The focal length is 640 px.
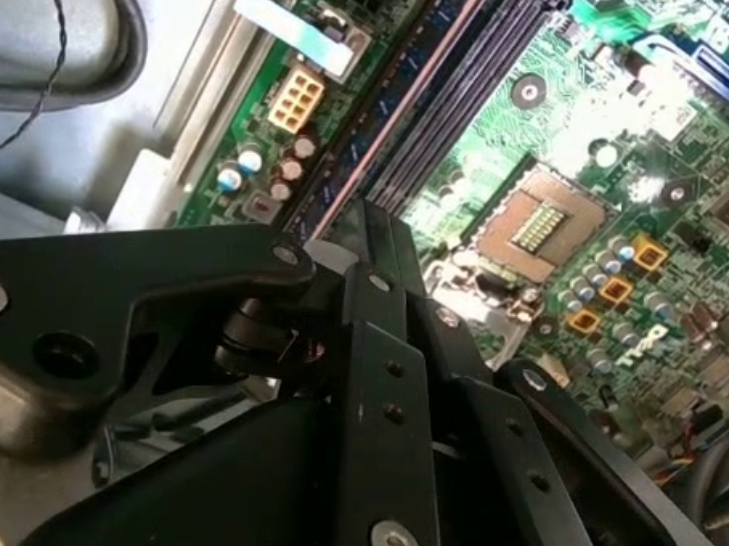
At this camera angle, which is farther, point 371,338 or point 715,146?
point 715,146

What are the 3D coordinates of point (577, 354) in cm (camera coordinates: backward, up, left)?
(-28.2, -3.6, -9.3)

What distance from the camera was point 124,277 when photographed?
0.085 meters

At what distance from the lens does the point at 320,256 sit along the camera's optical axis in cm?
12.9

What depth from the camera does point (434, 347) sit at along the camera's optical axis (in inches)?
4.44

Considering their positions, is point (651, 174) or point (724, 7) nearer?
point (724, 7)

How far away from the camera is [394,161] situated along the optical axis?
215 mm

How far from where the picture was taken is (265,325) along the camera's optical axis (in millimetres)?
110

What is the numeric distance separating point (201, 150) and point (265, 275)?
130 millimetres

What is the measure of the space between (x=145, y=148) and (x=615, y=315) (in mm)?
200

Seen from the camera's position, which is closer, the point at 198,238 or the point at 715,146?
the point at 198,238

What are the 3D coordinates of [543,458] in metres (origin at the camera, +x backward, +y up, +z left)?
(-0.089, -0.026, -0.025)

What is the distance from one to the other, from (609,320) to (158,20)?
0.211m

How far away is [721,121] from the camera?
22.3cm

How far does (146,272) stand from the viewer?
0.289ft

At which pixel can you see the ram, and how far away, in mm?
(400,105), 177 mm

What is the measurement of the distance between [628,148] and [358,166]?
0.348 feet

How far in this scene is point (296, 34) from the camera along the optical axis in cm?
17.7
